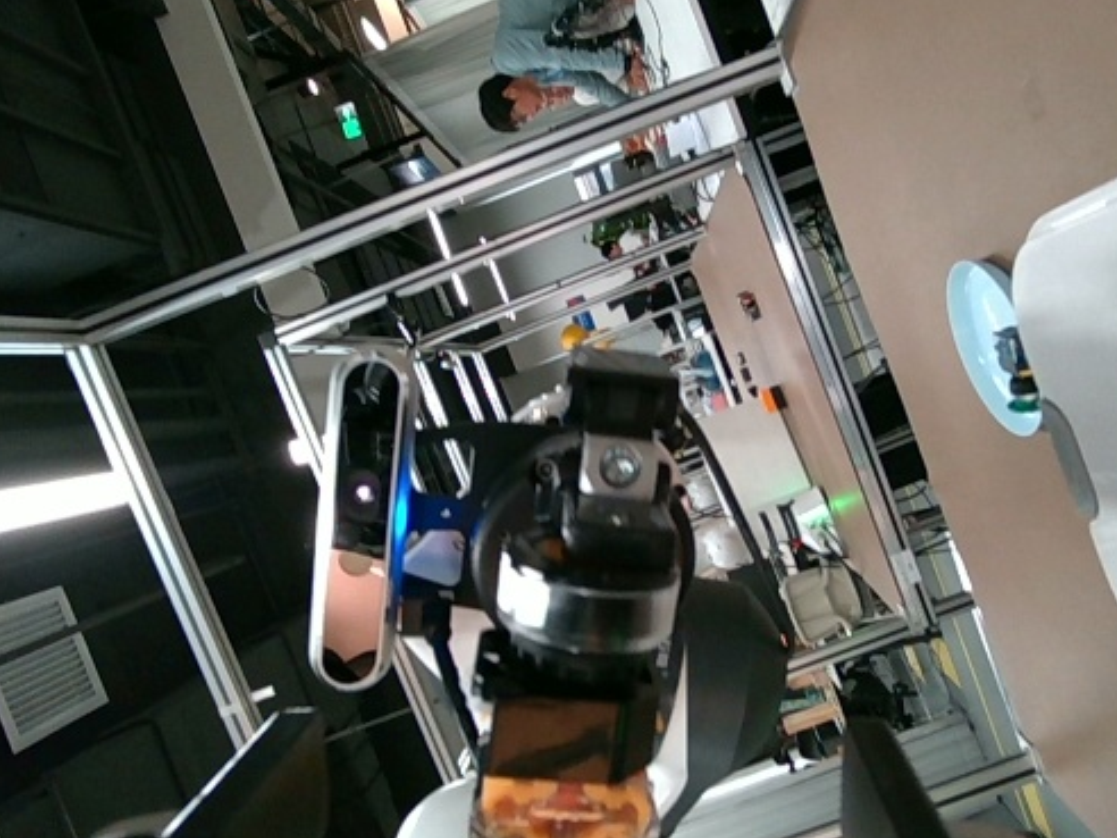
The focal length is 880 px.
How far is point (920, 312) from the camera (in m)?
1.114
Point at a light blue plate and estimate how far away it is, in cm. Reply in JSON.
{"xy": [977, 289], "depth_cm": 86.1}
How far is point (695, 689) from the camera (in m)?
0.431
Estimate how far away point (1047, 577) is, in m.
1.006
